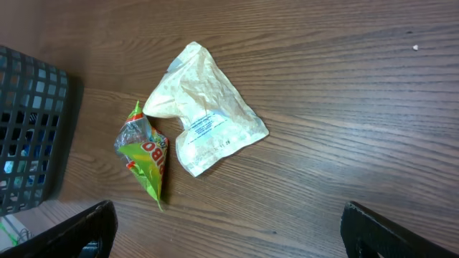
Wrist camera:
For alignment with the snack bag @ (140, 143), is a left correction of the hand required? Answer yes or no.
yes
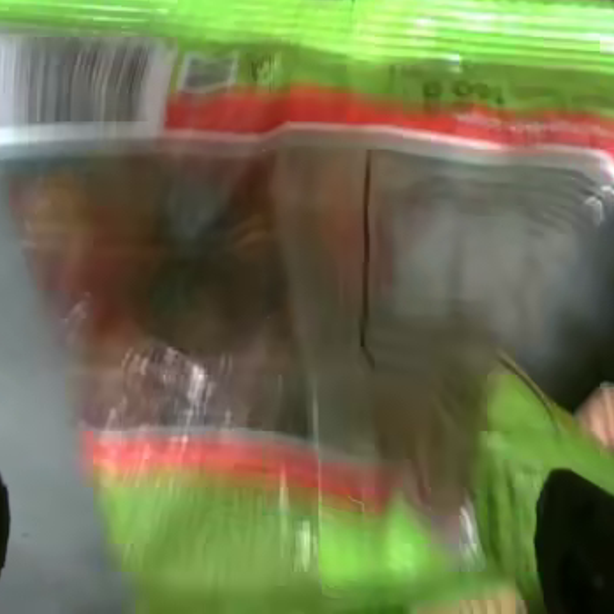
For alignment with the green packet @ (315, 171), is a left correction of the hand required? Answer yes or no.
no
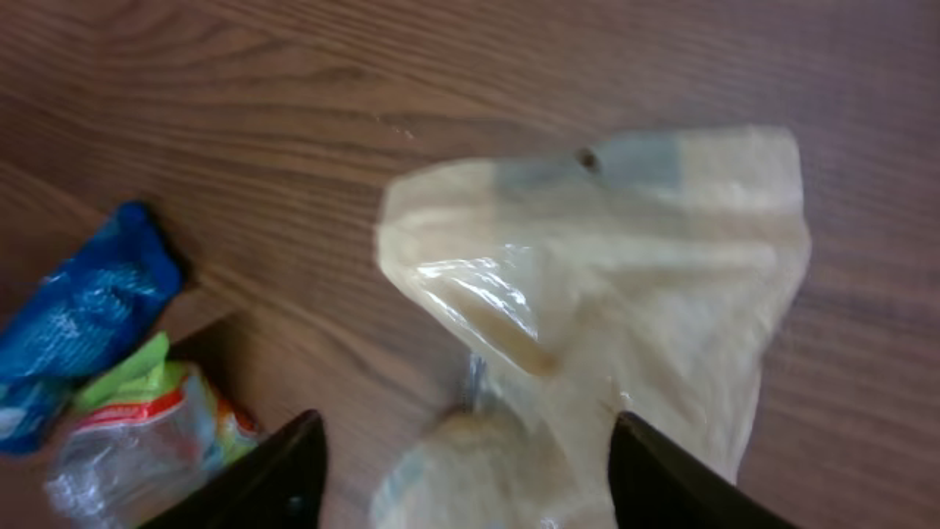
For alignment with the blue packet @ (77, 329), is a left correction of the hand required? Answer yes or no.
yes
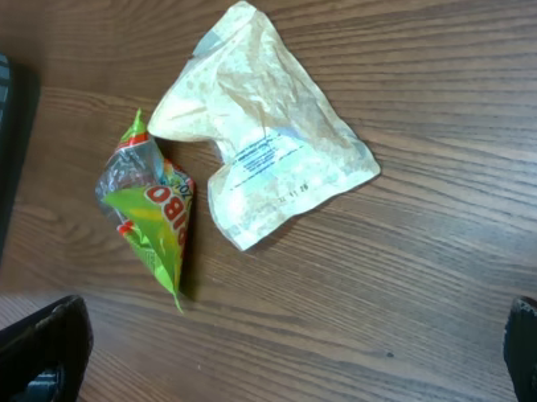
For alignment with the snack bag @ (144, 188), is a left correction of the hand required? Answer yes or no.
yes
